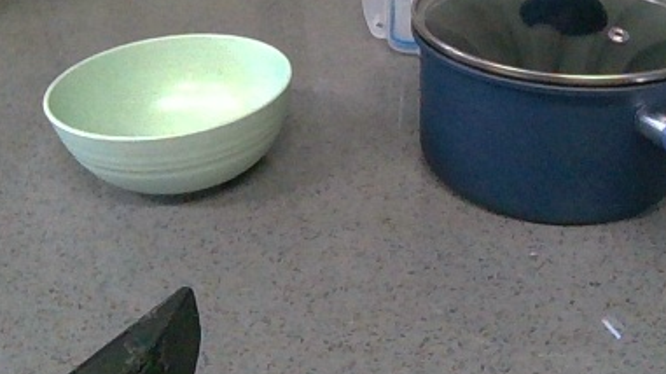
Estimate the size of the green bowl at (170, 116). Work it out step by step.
Actual size ≈ 12.2 cm
Opposite edges: (46, 114), (285, 114)
Size in pixels = 285 - 46 = 239 px
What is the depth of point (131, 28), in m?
0.621
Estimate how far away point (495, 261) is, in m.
0.341
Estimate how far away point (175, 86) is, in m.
0.441
